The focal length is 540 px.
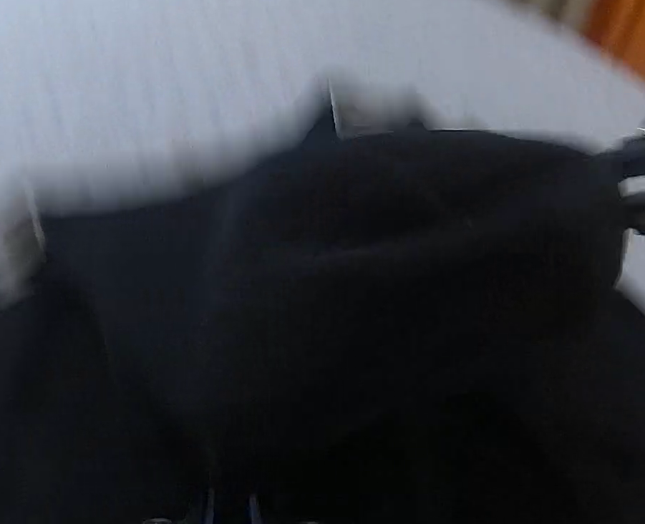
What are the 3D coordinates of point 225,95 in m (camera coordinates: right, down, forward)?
(-0.095, -0.176, 0.535)

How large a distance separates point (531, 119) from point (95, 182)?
534 mm

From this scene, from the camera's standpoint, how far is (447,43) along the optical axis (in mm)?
804

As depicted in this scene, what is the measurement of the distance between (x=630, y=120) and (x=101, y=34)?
82.8 cm

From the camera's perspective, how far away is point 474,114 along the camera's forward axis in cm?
61.9

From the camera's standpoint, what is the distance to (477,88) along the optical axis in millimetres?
685

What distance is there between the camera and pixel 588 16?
145.0 cm

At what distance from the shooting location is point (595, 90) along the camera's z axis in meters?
0.848

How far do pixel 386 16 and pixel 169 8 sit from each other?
1.162 feet

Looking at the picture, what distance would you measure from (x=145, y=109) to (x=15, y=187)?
16.1 cm

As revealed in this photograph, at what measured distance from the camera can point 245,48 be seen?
64.2cm

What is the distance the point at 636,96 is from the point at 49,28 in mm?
1048

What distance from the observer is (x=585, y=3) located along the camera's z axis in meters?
1.434

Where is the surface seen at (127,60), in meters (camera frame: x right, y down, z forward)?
(-0.218, -0.250, 0.579)

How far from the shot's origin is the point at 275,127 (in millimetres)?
500

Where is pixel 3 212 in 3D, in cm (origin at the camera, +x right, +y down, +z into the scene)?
(-23.8, -4.8, 35.8)

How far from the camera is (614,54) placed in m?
1.400
